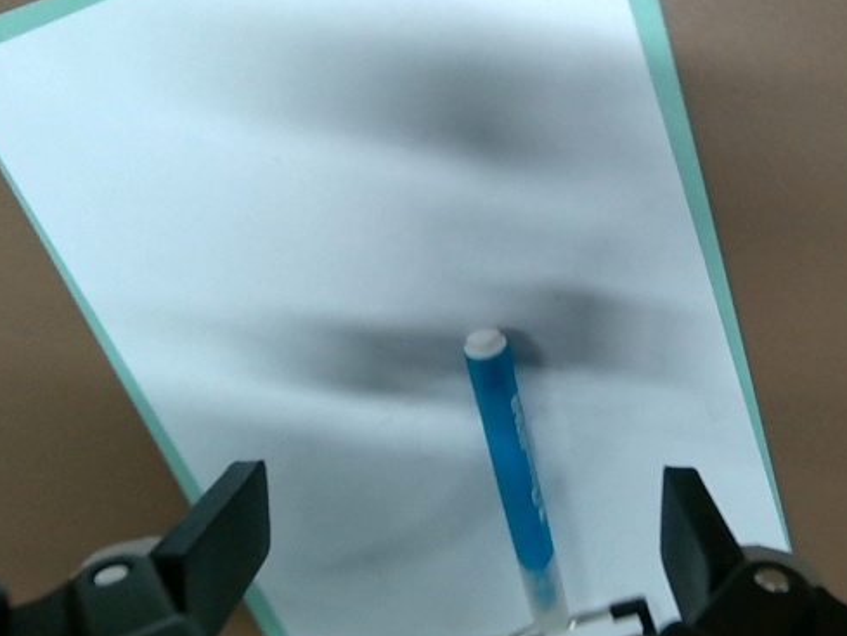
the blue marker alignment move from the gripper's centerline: right 0.2 cm, up 0.9 cm
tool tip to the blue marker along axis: 7.0 cm
